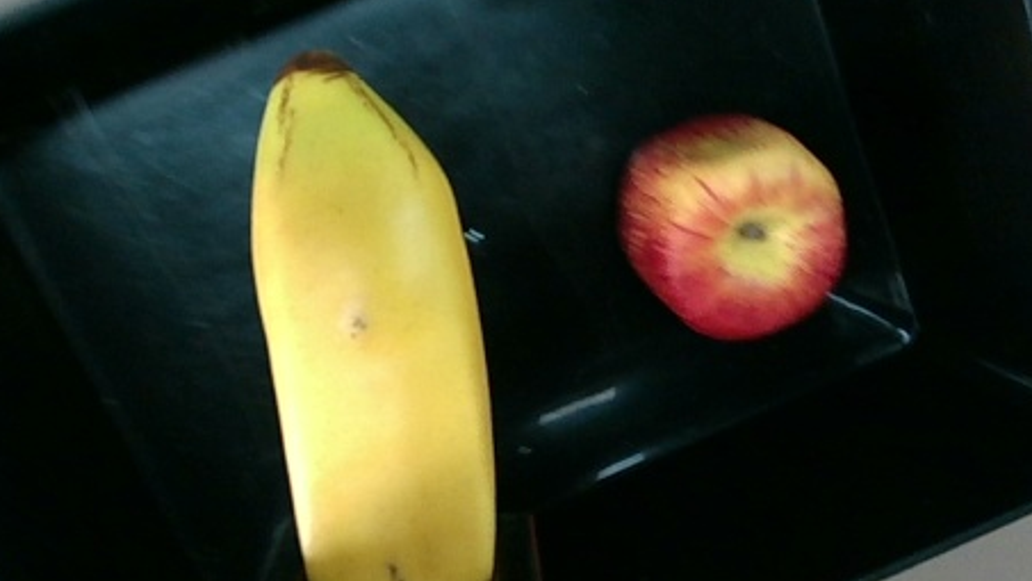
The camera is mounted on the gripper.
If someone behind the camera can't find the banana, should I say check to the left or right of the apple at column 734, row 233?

Left.

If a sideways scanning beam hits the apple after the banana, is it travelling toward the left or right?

Right.

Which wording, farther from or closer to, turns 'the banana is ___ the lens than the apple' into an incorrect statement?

Farther from.

